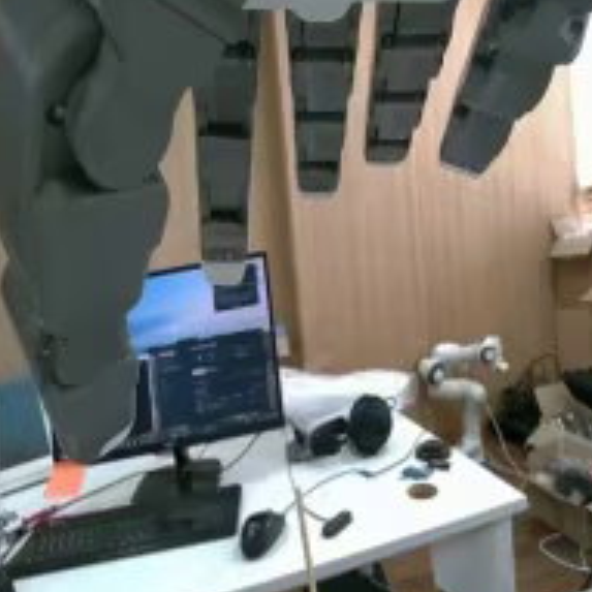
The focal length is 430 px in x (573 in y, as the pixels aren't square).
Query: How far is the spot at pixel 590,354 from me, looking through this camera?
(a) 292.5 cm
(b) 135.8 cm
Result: (a)
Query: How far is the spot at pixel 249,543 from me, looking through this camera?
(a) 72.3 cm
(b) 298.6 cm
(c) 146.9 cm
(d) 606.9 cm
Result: (a)
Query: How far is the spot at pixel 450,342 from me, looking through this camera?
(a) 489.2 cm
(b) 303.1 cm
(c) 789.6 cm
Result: (b)
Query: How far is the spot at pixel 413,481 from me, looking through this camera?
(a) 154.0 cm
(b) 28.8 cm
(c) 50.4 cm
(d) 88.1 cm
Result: (d)
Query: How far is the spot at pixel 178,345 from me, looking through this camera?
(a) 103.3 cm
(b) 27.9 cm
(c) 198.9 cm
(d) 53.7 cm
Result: (a)
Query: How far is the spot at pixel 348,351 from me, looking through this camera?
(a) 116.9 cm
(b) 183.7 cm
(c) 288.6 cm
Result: (c)
